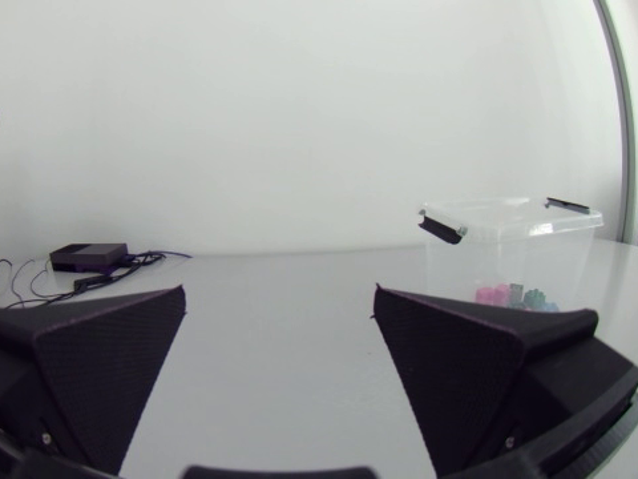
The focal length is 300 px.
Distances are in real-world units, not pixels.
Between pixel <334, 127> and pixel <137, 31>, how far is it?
approximately 0.669 m
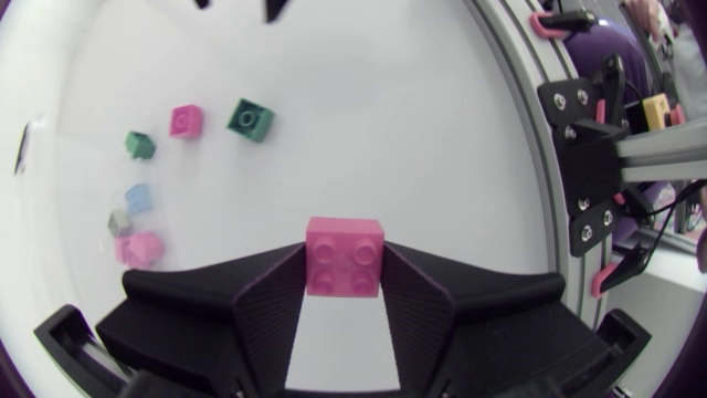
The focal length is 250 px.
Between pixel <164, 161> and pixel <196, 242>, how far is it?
approximately 0.103 m
